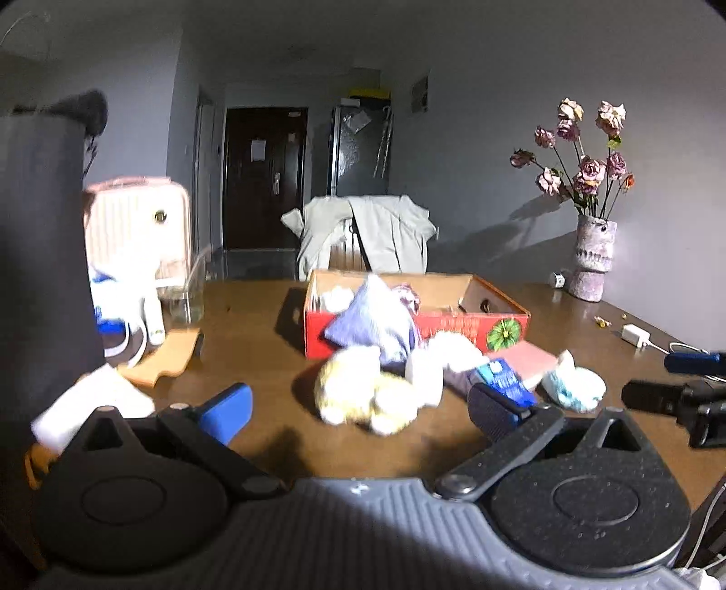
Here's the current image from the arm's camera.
how far away is pixel <634, 227> from the camera in this shot
(in feet) Just the number.

2.4

Point to a dark door.

<266, 176>

Find the pale jacket and give the pixel.

<368, 235>

I'm wondering how far pixel <289, 90> is from the brown wooden tabletop near <254, 345>. (in feet) Just the number.

16.3

How far is the pink suitcase near <139, 222> from pixel <533, 100>? (in feet) Just the number.

4.7

